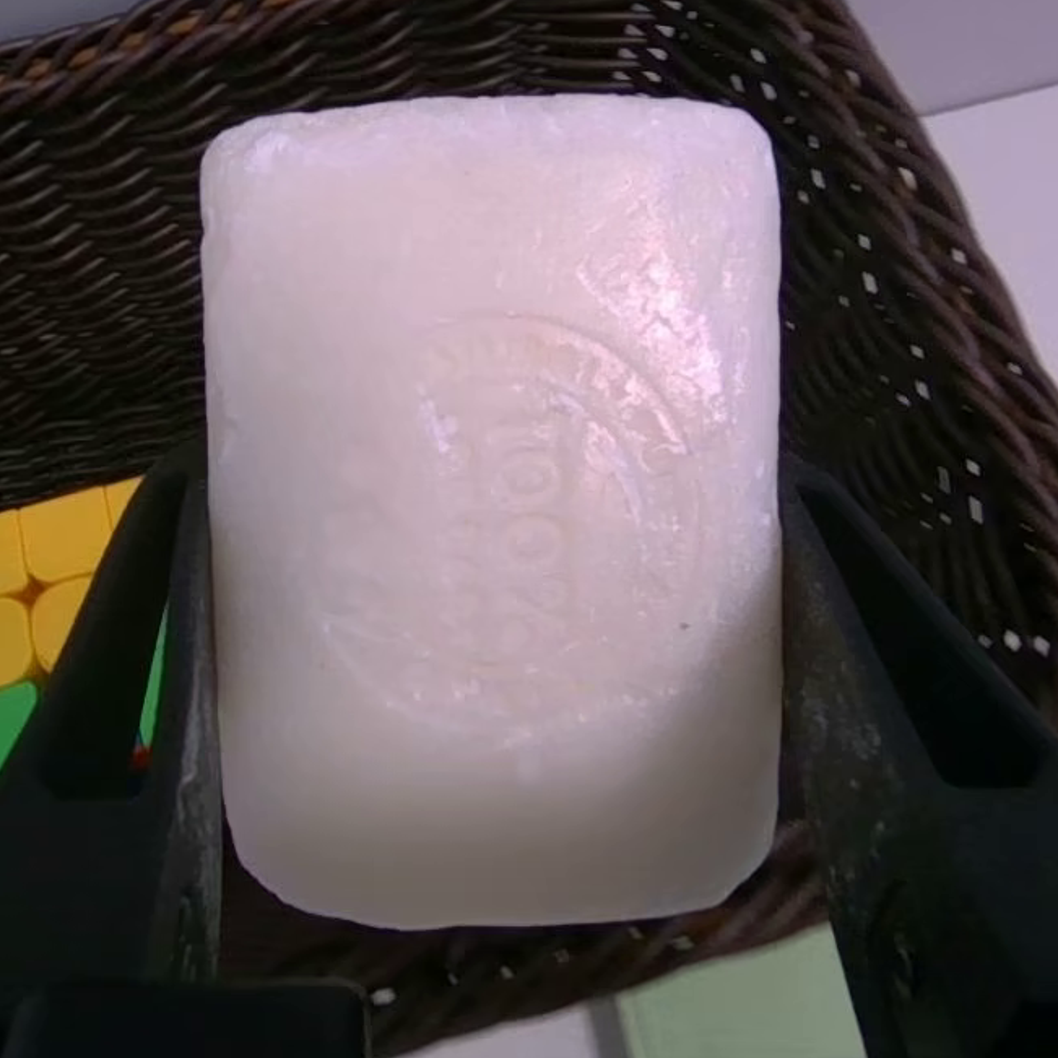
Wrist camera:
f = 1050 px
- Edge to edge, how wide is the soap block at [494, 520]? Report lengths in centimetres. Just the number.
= 6.1
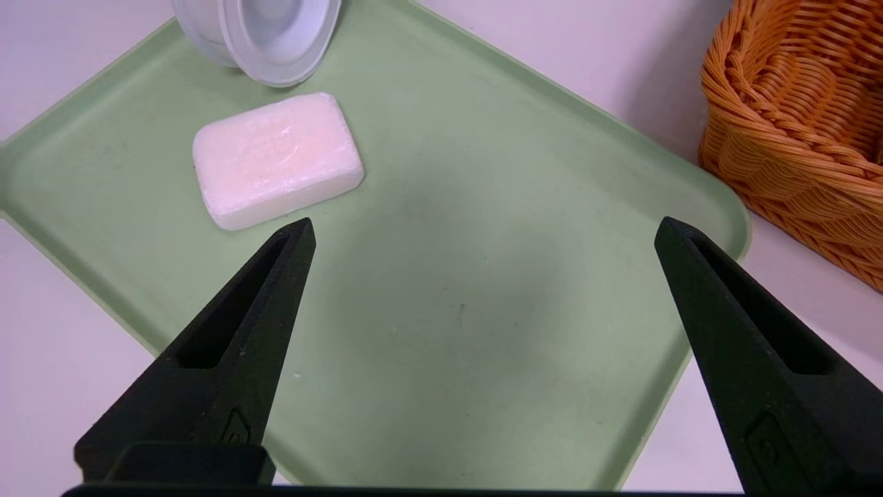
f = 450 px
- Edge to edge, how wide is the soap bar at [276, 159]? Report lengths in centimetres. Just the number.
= 8.5
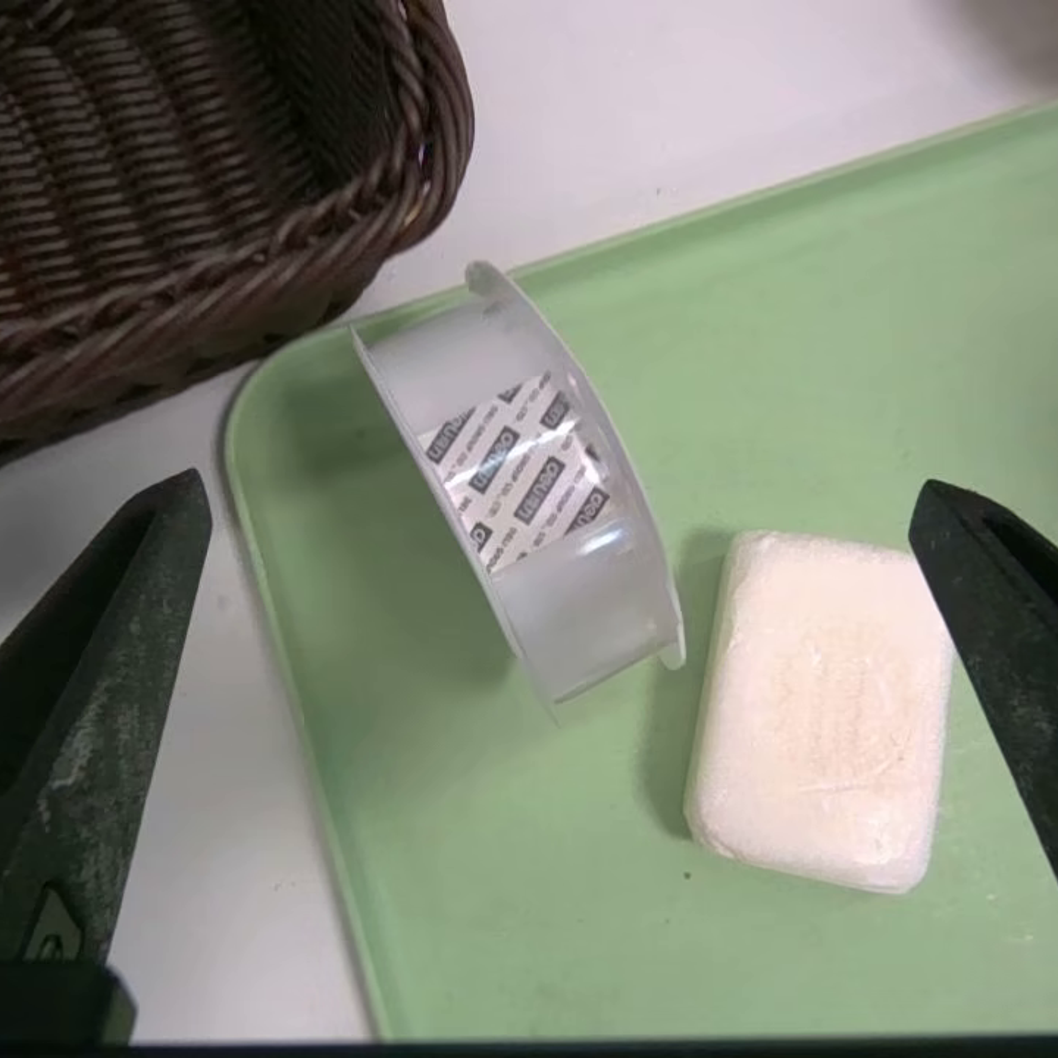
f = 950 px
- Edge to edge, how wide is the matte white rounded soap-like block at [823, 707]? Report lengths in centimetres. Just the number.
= 6.0
